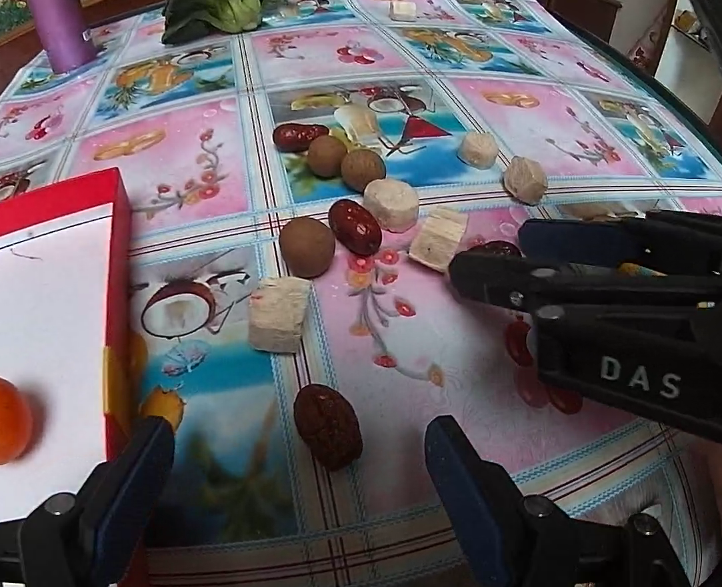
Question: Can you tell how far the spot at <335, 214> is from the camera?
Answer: 17.9 cm

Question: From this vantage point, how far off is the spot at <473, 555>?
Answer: 7.2 cm

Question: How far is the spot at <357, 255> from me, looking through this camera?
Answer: 18.4 cm

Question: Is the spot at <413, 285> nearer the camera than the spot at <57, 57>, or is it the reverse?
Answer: the spot at <413, 285>

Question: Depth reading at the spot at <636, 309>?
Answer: 8.4 cm

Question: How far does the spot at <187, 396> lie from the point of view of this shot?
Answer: 13.9 cm

